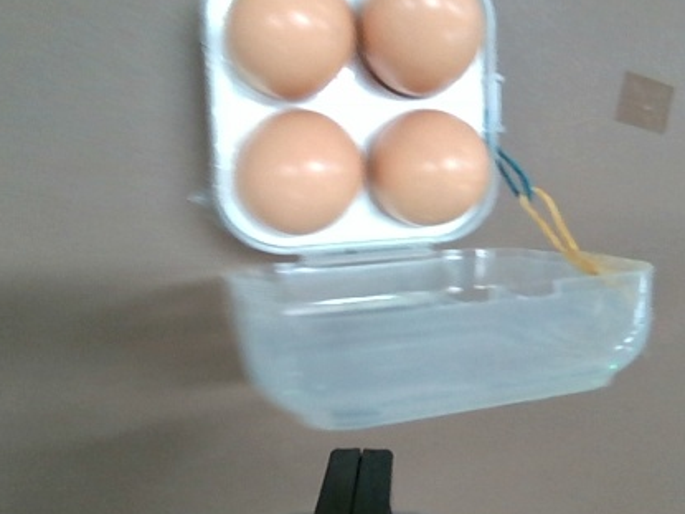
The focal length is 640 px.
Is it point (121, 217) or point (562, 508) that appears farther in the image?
point (562, 508)

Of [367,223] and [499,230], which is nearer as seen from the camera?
[367,223]

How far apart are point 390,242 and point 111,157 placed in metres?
0.104

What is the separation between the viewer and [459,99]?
0.224 meters

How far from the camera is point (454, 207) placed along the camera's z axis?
0.691ft

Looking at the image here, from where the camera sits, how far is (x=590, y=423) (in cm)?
30.3

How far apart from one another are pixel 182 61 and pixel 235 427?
0.141 meters

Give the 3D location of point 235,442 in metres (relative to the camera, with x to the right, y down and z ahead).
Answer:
(-0.042, 0.074, 0.261)

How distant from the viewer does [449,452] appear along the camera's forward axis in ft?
0.940

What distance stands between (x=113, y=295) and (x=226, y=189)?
0.062 meters

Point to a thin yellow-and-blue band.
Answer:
(542, 214)

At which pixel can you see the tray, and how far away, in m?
(223, 90), 0.213 m

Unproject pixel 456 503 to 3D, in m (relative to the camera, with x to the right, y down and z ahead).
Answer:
(0.052, 0.113, 0.291)

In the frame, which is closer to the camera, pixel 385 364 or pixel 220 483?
pixel 385 364

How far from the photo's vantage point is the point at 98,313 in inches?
9.52

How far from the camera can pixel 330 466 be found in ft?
0.502

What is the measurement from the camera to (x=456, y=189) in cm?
20.6

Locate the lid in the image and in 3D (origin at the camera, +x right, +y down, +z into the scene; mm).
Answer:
[438,337], at (29, 25, 194)

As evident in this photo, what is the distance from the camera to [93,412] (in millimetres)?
246

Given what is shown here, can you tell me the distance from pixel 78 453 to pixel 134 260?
7.5cm
